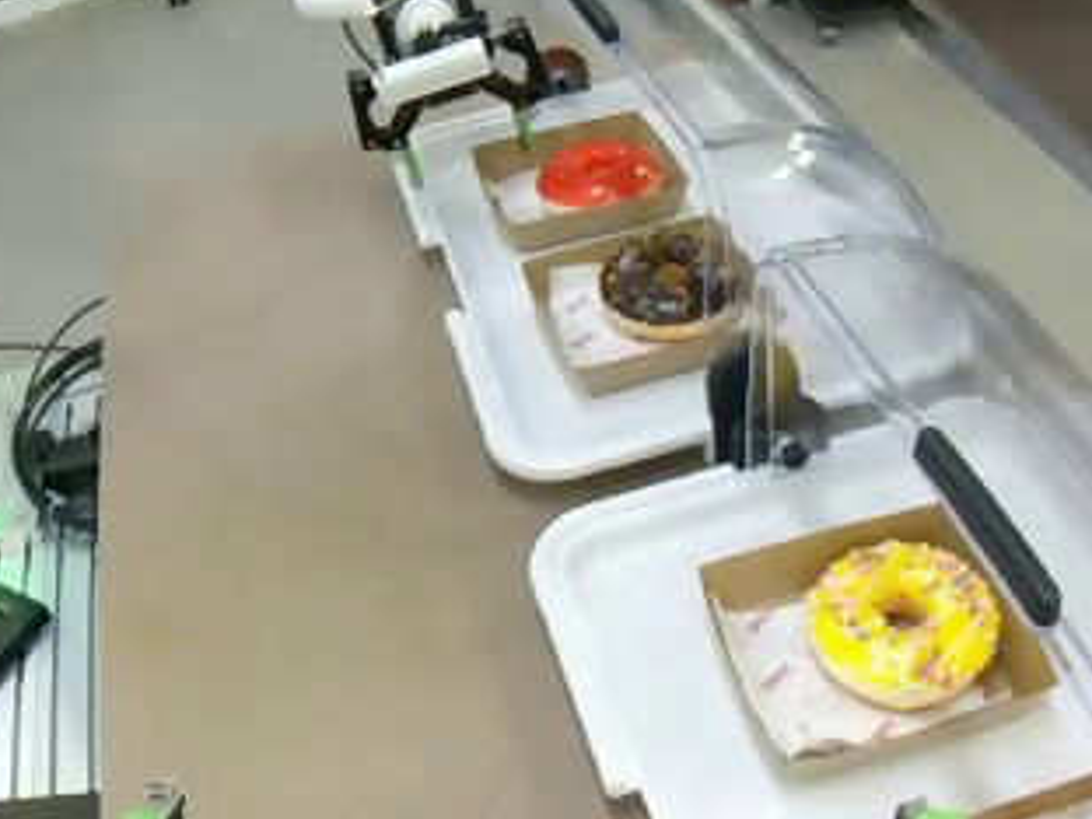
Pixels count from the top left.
Which direction, right or left, would a robot push the yellow donut at <904, 614> to get it to the chocolate donut at <670, 285>?
left

Is the chocolate donut at <670, 285> slimmer than 37 millimetres? Reply YES or NO.
NO

quick one: in the image, would the chocolate donut at <670, 285> go down or up to get to the yellow donut at <904, 614>?
down

